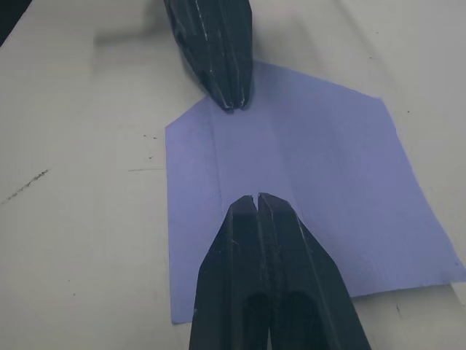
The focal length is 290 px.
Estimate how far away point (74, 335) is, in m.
0.086
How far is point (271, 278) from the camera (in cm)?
6.2
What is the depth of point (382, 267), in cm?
9.2
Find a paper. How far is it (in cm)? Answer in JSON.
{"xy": [314, 144], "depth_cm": 11.8}
